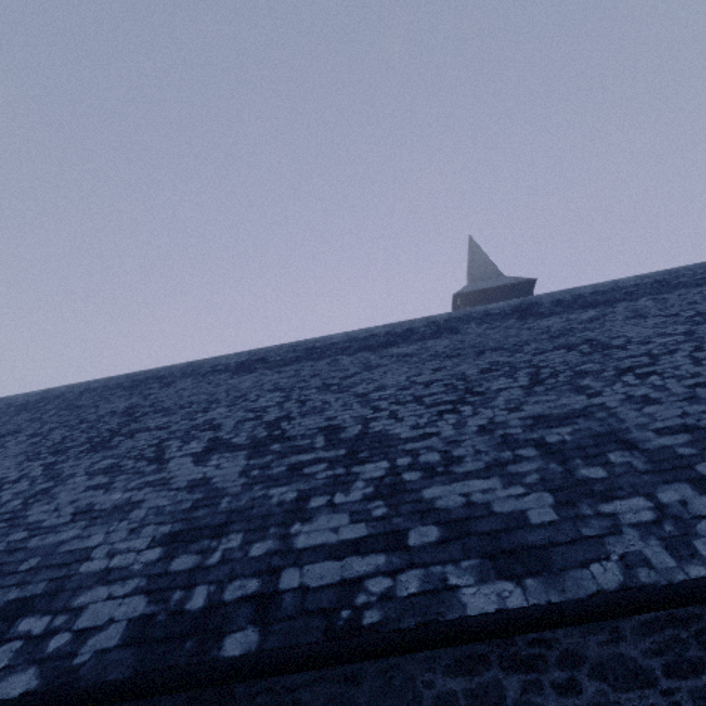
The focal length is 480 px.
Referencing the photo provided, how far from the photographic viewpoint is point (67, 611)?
204 inches

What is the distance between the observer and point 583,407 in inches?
261

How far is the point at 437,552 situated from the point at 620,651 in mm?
1713

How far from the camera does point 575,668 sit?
3.71 m

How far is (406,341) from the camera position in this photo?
11.7 metres

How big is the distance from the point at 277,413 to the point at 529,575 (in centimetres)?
570

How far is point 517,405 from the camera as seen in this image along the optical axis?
283 inches

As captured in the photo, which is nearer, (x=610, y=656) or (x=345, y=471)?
(x=610, y=656)

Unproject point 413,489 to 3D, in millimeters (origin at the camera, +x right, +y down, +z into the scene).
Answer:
(756, 1664, 5676)

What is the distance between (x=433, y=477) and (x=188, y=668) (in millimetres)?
3135

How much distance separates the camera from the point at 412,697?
386 centimetres

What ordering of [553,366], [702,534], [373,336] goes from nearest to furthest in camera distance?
[702,534] → [553,366] → [373,336]

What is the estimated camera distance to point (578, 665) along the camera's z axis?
12.2 feet

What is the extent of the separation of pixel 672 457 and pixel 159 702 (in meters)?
5.68

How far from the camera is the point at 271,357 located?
489 inches

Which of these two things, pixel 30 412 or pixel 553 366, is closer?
pixel 553 366

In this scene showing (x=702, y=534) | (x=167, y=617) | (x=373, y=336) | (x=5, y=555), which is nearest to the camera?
(x=702, y=534)

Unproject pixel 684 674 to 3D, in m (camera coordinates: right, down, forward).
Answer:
(2.65, 2.57, 3.54)

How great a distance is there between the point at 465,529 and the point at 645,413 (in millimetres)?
3207

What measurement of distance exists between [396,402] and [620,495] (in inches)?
162

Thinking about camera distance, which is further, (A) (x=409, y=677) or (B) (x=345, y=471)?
(B) (x=345, y=471)

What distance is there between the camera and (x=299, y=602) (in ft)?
14.7

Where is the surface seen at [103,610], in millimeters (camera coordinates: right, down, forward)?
(-2520, 2638, 5068)
